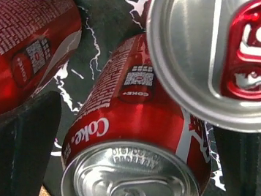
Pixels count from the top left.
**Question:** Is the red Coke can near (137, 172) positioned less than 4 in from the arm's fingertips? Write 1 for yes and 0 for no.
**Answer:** 1

